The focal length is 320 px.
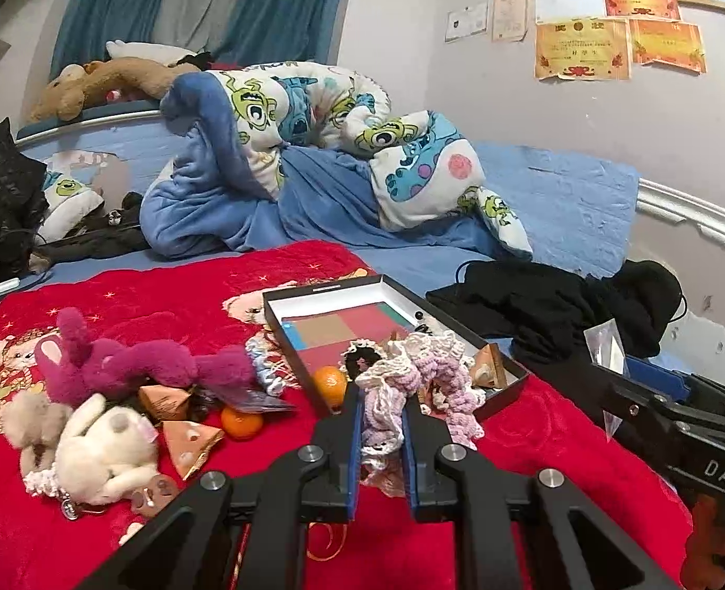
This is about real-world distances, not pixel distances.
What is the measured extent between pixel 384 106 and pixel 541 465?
3.953 feet

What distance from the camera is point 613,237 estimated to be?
26.89 inches

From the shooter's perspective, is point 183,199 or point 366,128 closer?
point 183,199

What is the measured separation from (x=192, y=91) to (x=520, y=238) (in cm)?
103.9

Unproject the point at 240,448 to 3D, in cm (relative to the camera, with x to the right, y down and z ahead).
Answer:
(-11.1, 13.5, 24.7)

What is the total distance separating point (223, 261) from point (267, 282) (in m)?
0.17

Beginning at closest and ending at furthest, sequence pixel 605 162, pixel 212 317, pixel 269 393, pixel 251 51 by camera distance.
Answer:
pixel 269 393 → pixel 212 317 → pixel 605 162 → pixel 251 51

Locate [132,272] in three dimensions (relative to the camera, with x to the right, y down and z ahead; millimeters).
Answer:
(-508, -55, 573)

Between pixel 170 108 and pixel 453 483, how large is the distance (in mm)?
1071

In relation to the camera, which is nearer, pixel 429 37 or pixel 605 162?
pixel 605 162

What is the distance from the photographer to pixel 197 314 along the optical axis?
0.47 metres

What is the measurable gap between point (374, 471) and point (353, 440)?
0.096ft

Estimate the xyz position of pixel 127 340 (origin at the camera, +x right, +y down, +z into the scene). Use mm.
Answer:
(-349, 63, 377)

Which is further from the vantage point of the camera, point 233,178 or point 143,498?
point 233,178

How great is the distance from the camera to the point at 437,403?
0.422 ft

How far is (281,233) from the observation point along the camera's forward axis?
0.83 meters

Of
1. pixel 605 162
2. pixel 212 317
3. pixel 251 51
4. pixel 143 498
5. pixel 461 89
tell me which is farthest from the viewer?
pixel 251 51

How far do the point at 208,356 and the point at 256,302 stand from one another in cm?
24.3

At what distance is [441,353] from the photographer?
5.05 inches

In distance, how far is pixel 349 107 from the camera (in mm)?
1046

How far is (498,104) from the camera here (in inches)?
38.40

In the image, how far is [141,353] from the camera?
0.785ft

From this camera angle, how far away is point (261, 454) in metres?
0.24
